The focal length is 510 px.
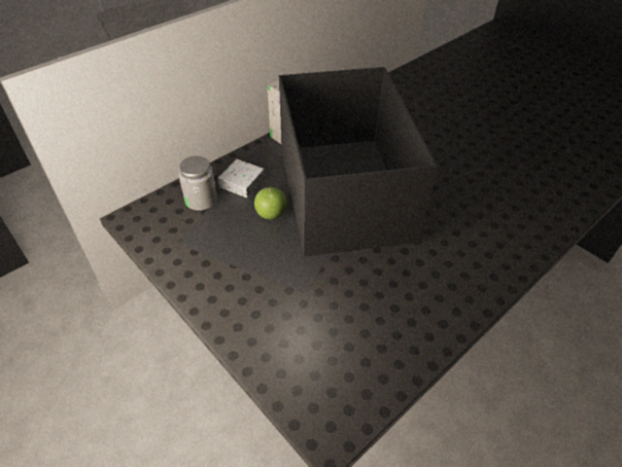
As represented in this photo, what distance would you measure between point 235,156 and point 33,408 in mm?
1080

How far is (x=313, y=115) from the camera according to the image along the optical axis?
1292 mm

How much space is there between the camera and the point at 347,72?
3.999ft

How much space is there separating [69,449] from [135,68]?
3.794ft

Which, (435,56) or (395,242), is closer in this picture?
(395,242)

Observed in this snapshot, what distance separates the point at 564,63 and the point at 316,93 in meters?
0.970

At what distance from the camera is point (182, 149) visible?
1.689 metres

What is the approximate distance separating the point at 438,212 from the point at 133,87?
91.6 cm

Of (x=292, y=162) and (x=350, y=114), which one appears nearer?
(x=292, y=162)

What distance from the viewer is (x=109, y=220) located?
3.849 feet

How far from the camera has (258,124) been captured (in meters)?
1.868

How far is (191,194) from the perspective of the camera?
1.154 m

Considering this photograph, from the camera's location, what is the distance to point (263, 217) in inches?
45.69

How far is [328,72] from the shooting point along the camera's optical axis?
1.210m

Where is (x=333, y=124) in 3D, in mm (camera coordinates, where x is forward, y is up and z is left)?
(1322, 285, -60)

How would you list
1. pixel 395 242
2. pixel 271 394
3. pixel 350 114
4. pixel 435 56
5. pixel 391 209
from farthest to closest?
pixel 435 56 → pixel 350 114 → pixel 395 242 → pixel 391 209 → pixel 271 394

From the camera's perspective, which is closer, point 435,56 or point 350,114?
point 350,114

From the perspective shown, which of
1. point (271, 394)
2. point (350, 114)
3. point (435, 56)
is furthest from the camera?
point (435, 56)

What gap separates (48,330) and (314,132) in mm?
1246

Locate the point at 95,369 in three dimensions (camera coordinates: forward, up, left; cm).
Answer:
(173.3, -46.4, 73.6)

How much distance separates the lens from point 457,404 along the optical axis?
5.466 feet

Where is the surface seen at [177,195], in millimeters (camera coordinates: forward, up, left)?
(1234, 93, 325)

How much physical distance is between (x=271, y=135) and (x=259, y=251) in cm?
41.3
